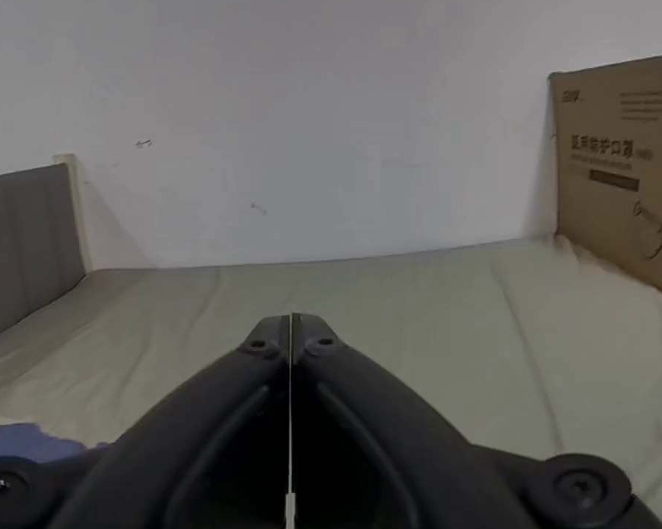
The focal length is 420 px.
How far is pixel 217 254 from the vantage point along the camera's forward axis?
125.0 cm

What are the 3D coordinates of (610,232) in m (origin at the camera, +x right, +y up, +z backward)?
(0.730, 0.035, -0.959)

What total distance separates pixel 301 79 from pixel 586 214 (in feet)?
2.98

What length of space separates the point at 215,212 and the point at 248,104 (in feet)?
1.09

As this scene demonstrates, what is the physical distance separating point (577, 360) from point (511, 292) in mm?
304

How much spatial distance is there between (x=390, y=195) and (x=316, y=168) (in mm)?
229

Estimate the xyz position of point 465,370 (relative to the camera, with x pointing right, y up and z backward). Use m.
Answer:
(0.214, -0.178, -0.657)

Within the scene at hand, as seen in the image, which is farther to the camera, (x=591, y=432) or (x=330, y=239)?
(x=330, y=239)

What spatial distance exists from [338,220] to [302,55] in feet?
1.60

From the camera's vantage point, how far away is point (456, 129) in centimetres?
114.8

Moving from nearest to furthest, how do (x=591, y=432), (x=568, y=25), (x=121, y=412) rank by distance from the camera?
(x=591, y=432) → (x=121, y=412) → (x=568, y=25)

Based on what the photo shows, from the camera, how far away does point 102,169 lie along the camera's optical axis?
115.4 cm

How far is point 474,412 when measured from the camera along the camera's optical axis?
55.8 centimetres

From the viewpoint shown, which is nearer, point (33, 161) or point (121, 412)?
point (121, 412)

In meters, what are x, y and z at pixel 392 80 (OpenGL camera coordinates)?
(0.182, 0.508, -1.096)

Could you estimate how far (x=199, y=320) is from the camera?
89.7cm

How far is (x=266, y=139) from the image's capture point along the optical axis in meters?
1.14

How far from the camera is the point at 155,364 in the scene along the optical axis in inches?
28.32

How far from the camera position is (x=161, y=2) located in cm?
98.9

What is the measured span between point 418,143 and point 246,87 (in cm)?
52.3

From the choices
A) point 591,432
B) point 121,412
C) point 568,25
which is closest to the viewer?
point 591,432

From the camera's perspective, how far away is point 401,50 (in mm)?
1067

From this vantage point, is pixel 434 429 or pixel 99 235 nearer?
pixel 434 429
